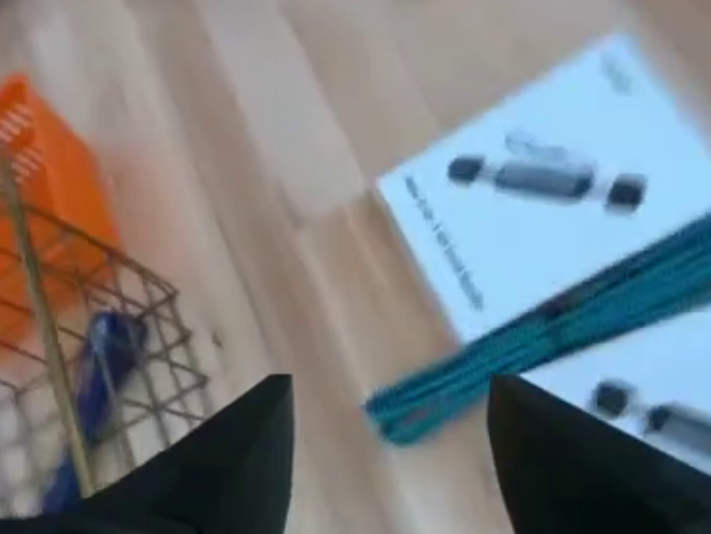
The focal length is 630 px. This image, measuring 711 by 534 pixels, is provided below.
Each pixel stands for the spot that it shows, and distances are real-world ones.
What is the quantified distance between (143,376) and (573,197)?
0.726 ft

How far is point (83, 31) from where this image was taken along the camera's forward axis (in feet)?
1.313

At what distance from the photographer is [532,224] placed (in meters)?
0.252

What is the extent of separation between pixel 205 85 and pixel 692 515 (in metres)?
0.339

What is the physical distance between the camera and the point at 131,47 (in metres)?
0.380

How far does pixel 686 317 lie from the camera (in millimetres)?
223

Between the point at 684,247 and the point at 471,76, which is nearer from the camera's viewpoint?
the point at 684,247

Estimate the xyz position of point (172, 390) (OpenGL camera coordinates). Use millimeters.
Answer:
(-92, -62, -309)

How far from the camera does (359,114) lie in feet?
1.018

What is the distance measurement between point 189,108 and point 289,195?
89 millimetres

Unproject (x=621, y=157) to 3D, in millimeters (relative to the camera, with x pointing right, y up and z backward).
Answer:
(103, 42, -246)

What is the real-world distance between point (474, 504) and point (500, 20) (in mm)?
215

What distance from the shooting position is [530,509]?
8.7 centimetres

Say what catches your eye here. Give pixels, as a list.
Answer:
- teal braided cord [588, 309]

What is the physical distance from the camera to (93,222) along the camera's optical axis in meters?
0.328

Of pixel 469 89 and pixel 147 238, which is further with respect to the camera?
pixel 147 238

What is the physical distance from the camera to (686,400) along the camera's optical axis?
0.217m

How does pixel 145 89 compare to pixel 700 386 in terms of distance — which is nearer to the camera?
pixel 700 386
